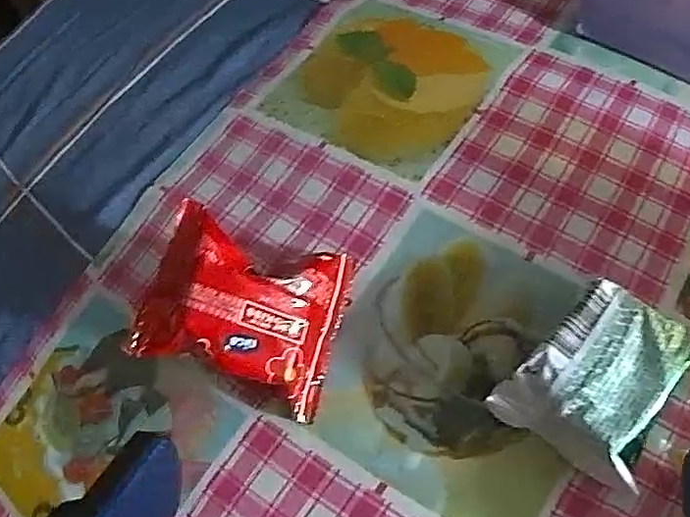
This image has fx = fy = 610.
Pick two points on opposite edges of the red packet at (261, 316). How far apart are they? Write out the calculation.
True size ~ 7.9 cm
Endpoints: (155, 278), (331, 342)
Size in the image = sqrt((331 - 155)**2 + (342 - 278)**2) = 187 px
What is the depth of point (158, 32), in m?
0.38
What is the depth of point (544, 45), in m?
0.34
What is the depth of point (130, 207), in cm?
30.5
